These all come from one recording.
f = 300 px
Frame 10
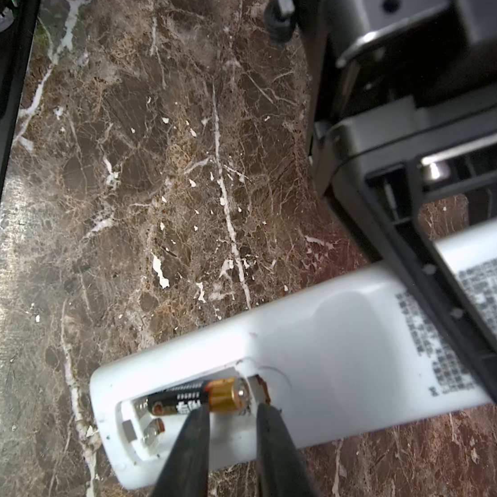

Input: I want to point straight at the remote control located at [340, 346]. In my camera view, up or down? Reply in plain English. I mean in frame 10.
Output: Direction: up.
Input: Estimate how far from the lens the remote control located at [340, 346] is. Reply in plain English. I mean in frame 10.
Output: The remote control located at [340, 346] sits about 4.3 inches away.
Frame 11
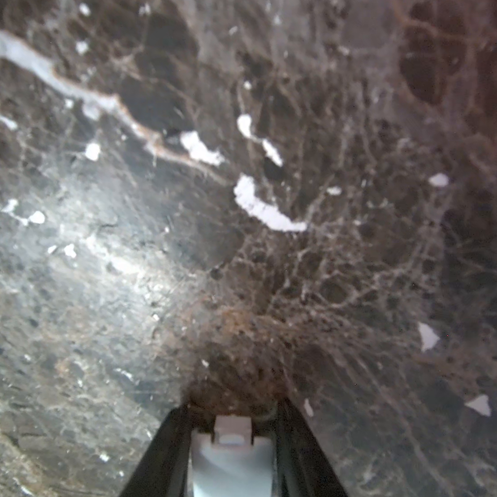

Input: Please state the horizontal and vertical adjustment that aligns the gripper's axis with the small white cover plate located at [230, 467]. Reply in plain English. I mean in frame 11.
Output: 0.0 inches right and 0.5 inches down, then it's aligned.
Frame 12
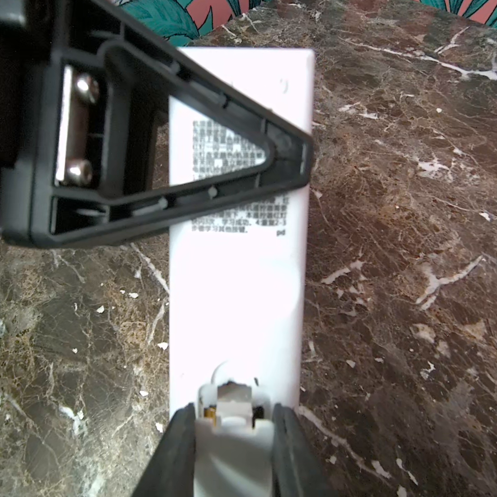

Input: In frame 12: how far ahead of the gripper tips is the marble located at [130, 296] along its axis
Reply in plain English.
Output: About 6.6 inches along the axis.
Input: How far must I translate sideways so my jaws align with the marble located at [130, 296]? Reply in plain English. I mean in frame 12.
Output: Should be 3.5 inches left.
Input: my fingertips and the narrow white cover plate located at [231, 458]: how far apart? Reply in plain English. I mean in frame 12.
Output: About 0.3 inches from the narrow white cover plate located at [231, 458].
